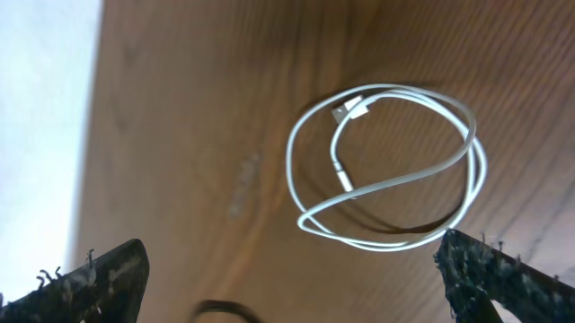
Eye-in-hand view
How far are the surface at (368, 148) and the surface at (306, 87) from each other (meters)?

0.071

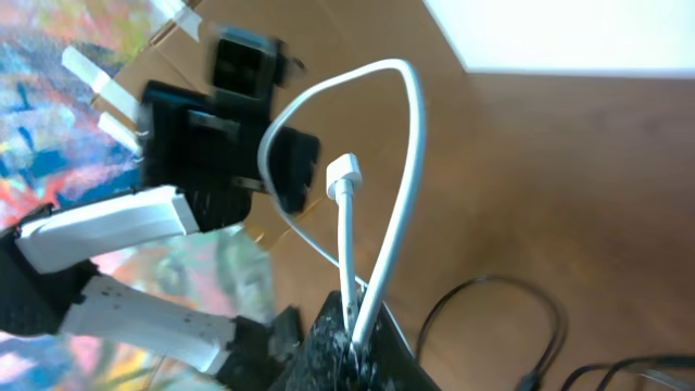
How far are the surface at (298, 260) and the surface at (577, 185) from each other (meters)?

0.631

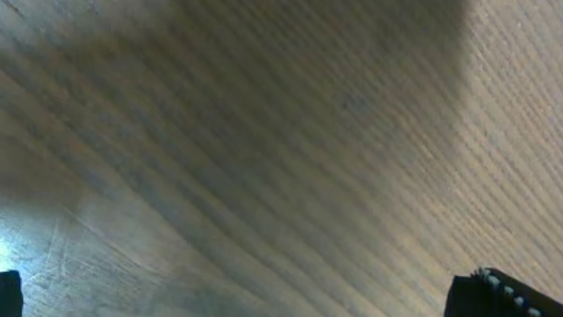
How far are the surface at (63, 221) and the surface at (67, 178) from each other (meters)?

0.013

